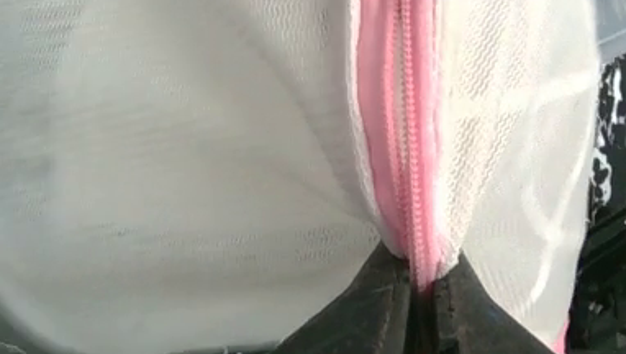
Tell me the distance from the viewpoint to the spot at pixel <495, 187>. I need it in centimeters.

Around 13.6 cm.

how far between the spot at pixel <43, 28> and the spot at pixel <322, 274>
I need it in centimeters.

Around 9.1 cm.

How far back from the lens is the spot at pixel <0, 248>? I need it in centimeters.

Around 21.6 cm.

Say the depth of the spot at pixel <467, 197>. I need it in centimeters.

Around 12.7 cm.

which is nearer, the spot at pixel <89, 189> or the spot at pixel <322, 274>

The spot at pixel <322, 274>.

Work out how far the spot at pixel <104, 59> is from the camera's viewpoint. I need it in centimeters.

Around 17.4 cm.

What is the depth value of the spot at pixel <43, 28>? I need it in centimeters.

Around 18.4 cm.

